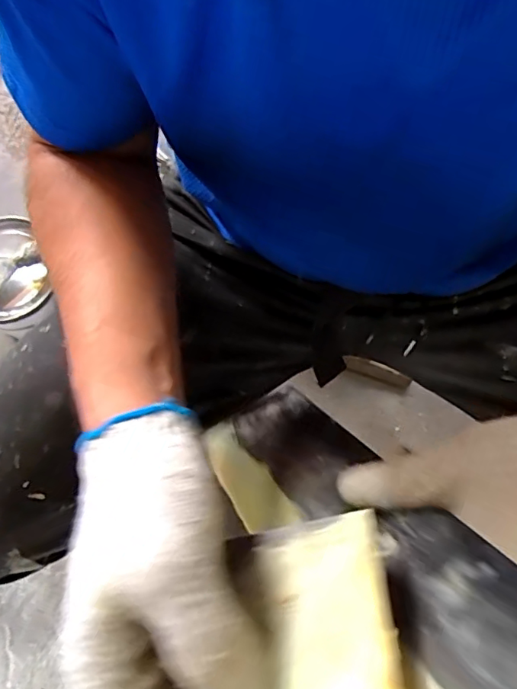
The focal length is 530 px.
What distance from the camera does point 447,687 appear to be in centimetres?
20.6

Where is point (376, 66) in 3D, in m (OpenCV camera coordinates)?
(0.050, -0.118, 0.216)

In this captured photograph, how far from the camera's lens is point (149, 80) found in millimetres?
261

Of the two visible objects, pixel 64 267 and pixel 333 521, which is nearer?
pixel 333 521

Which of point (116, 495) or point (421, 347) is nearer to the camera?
point (116, 495)

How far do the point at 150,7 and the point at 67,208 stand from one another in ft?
0.44

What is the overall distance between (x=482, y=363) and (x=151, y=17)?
0.36 meters

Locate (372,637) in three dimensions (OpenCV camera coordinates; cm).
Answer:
(4.1, 10.6, 20.4)

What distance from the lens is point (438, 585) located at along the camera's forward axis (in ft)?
0.79

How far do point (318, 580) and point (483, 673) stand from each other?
0.216ft

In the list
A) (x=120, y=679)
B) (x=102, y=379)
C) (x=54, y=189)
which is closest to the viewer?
(x=120, y=679)

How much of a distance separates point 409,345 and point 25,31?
36.0 centimetres

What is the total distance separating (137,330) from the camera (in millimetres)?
272

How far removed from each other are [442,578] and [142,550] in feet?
0.44

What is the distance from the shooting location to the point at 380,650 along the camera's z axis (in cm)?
20.0

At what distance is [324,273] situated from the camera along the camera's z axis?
39.1 centimetres

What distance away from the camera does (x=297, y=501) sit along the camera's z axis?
325mm

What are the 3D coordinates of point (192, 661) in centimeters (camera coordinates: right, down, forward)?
(-2.2, 10.6, 18.9)

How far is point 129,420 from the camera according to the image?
231 mm

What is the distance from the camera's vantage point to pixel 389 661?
0.20m

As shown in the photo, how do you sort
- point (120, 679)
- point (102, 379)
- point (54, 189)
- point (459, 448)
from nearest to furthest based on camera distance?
1. point (120, 679)
2. point (102, 379)
3. point (459, 448)
4. point (54, 189)

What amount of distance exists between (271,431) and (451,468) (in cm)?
15.0

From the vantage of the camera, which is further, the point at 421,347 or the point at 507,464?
the point at 421,347
